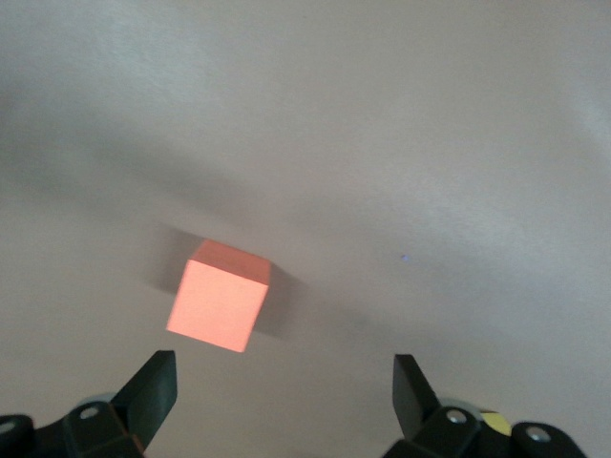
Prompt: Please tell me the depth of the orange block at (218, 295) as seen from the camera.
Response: About 27.5 centimeters from the camera.

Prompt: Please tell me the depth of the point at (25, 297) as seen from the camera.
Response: About 33.1 centimeters from the camera.

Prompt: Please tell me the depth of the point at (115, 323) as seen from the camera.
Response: About 34.1 centimeters from the camera.

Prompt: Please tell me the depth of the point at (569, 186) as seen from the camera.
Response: About 33.1 centimeters from the camera.

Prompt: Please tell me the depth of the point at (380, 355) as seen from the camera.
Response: About 36.2 centimeters from the camera.

